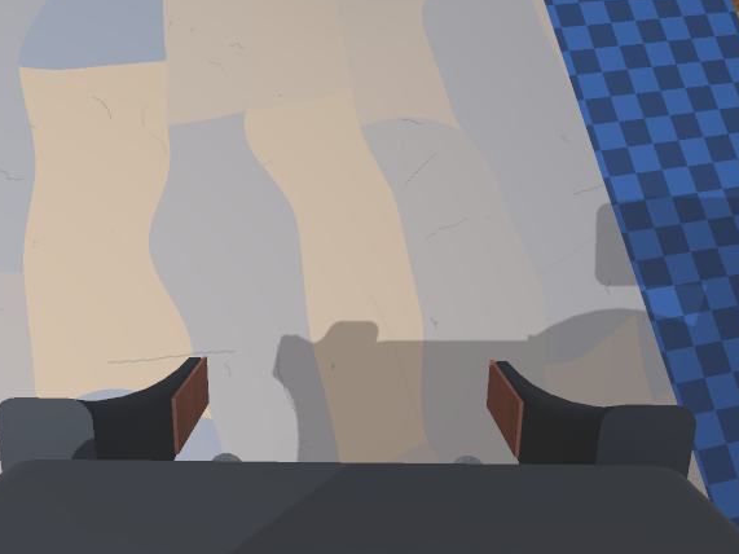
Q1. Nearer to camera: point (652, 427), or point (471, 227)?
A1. Point (652, 427).

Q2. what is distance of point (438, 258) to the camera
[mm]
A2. 194 mm.

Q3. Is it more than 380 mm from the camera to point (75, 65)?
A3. No.

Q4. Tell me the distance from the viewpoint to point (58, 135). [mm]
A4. 187 mm.

